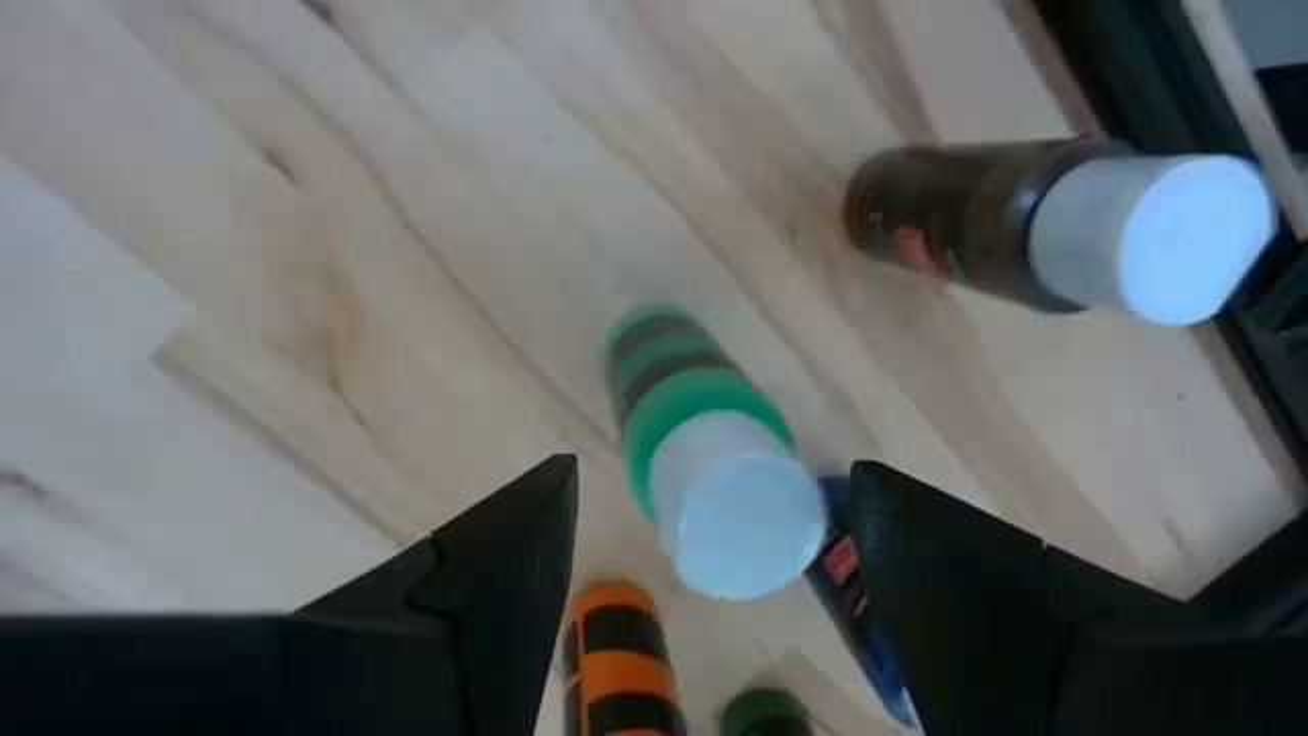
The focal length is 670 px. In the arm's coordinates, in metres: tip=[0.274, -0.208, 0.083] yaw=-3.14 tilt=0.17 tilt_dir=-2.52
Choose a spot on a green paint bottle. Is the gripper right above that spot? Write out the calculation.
Green paint bottle: at (695, 454)
Spot straight below the gripper: (721, 486)
Gap right in the picture ≈ -0.004 m
Gap up in the picture ≈ 0.003 m
Picture right, in the arm's axes = (cos(yaw), sin(yaw)) = (cos(-3.14), sin(-3.14)) = (-1.000, -0.002)
Picture up, in the arm's axes = (-sin(yaw), cos(yaw)) = (0.002, -1.000)
Move = gap right * picture right + gap up * picture up = -0.004 * (-1.000, -0.002) + 0.003 * (0.002, -1.000) = (0.004, -0.003) m
Target = tip + move = (0.274, -0.208) + (0.004, -0.003) = (0.278, -0.211) m
Distance to move = sqrt(0.004^2 + (-0.003)^2) = 0.005 m
Lined up (within 0.02 m)? 0.005 < 0.02, so yes
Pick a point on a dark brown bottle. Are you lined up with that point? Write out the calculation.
Dark brown bottle: at (1063, 221)
Spot straight below the gripper: (721, 486)
Gap right in the picture ≈ 0.065 m
Gap up in the picture ≈ 0.042 m
Picture right, in the arm's axes = (cos(yaw), sin(yaw)) = (cos(-3.14), sin(-3.14)) = (-1.000, -0.002)
Picture up, in the arm's axes = (-sin(yaw), cos(yaw)) = (0.002, -1.000)
Move = gap right * picture right + gap up * picture up = 0.065 * (-1.000, -0.002) + 0.042 * (0.002, -1.000) = (-0.065, -0.042) m
Target = tip + move = (0.274, -0.208) + (-0.065, -0.042) = (0.209, -0.250) m
Distance to move = sqrt((-0.065)^2 + (-0.042)^2) = 0.077 m
Lined up (within 0.02 m)? 0.077 >= 0.02, so no
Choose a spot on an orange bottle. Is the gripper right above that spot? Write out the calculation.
Orange bottle: at (628, 659)
Spot straight below the gripper: (721, 486)
Gap right in the picture ≈ -0.010 m
Gap up in the picture ≈ -0.081 m
Picture right, in the arm's axes = (cos(yaw), sin(yaw)) = (cos(-3.14), sin(-3.14)) = (-1.000, -0.002)
Picture up, in the arm's axes = (-sin(yaw), cos(yaw)) = (0.002, -1.000)
Move = gap right * picture right + gap up * picture up = -0.010 * (-1.000, -0.002) + (-0.081) * (0.002, -1.000) = (0.010, 0.081) m
Target = tip + move = (0.274, -0.208) + (0.010, 0.081) = (0.284, -0.127) m
Distance to move = sqrt(0.010^2 + 0.081^2) = 0.082 m
Lined up (within 0.02 m)? 0.082 >= 0.02, so no
